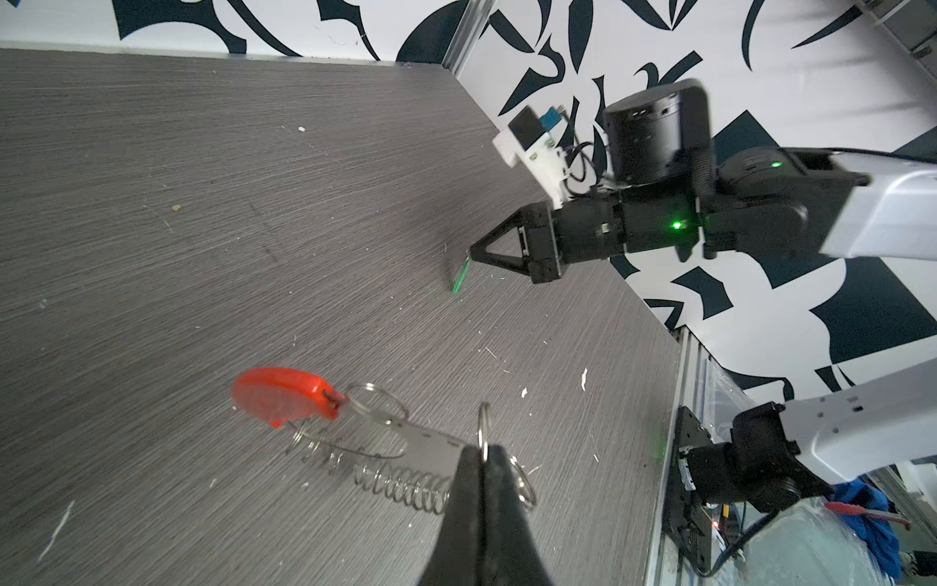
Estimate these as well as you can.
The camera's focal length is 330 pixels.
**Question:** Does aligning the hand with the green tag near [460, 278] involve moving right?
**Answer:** Nope

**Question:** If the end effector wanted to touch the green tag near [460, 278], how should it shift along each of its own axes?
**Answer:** 2.0 centimeters left, then 9.3 centimeters down, then 30.6 centimeters forward

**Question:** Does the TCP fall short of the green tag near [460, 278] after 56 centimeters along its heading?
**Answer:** Nope

